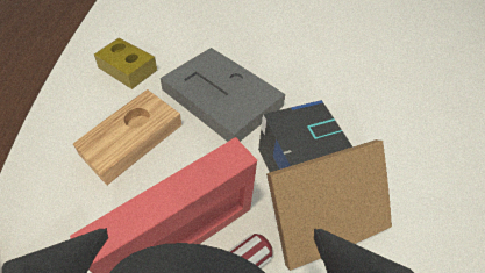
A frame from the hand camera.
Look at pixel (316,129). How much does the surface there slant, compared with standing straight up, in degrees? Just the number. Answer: 90
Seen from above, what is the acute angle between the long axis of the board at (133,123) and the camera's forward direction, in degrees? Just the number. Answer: 38
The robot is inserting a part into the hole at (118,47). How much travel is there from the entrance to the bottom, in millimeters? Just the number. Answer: 9
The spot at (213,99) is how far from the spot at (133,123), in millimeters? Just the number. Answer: 79
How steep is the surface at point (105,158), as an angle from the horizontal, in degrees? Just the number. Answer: 0
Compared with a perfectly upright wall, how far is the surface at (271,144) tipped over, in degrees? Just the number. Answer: 1
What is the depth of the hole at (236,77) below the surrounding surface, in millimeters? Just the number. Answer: 4
